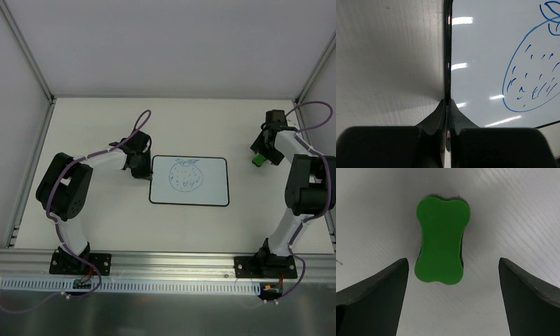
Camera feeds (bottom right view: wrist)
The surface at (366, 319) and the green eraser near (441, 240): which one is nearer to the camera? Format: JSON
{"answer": "surface at (366, 319)"}
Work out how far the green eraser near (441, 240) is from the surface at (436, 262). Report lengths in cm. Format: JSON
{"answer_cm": 2.0}
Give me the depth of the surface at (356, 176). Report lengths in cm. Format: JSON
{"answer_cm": 16.7}
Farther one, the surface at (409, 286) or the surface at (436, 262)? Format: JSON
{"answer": "surface at (409, 286)"}
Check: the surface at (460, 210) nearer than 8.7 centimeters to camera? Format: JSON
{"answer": false}
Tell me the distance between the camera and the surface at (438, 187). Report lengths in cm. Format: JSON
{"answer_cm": 16.6}
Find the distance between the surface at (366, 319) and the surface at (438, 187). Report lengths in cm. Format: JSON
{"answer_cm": 11.5}
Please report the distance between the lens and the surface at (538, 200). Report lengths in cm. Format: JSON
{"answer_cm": 16.5}
